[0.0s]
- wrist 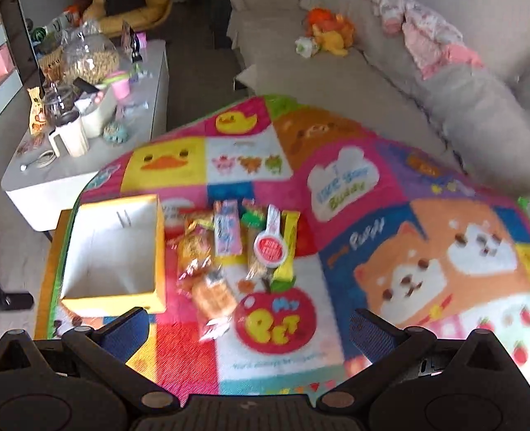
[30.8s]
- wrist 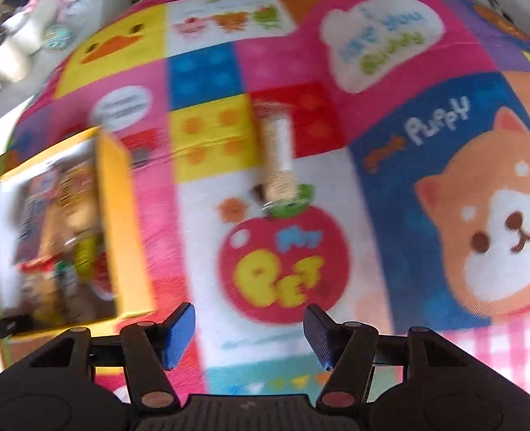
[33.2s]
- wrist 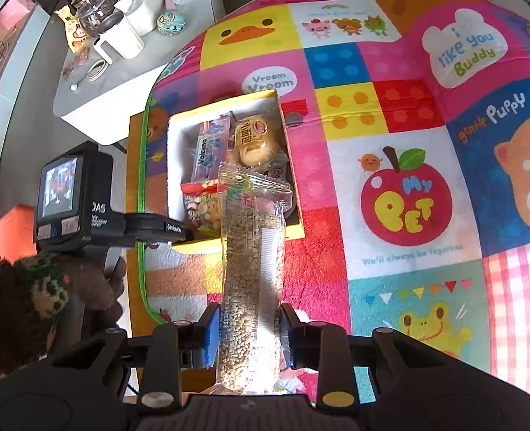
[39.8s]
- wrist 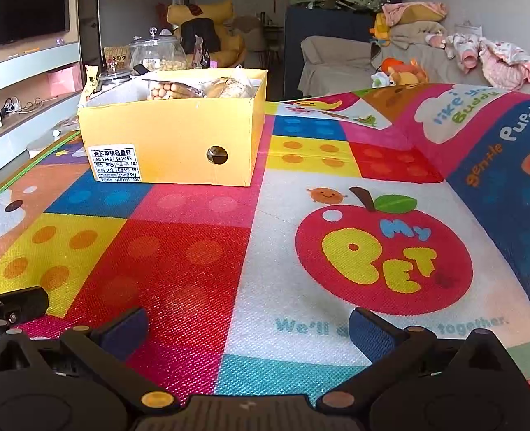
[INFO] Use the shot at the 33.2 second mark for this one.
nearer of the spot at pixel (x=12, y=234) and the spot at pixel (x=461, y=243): The spot at pixel (x=461, y=243)
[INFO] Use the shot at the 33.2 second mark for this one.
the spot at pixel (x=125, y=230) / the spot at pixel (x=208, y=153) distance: 16.9 centimetres
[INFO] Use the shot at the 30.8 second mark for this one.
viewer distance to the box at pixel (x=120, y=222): 26.1 centimetres
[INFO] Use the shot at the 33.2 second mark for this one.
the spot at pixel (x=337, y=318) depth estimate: 35.8 centimetres
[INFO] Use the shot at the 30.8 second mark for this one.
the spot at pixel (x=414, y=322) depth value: 23.5 centimetres
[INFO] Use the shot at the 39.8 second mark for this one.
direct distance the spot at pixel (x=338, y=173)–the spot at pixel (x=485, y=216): 14.3 centimetres
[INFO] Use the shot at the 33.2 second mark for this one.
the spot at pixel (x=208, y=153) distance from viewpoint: 37.6 centimetres
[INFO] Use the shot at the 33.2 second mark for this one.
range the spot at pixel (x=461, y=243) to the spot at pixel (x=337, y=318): 18.7 centimetres
